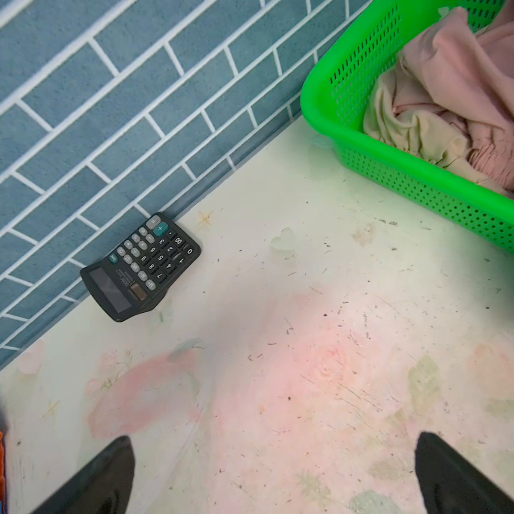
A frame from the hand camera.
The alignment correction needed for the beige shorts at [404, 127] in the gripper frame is 14.0 cm right and 8.6 cm up.
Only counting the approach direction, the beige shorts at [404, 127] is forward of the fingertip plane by 26.9 cm.
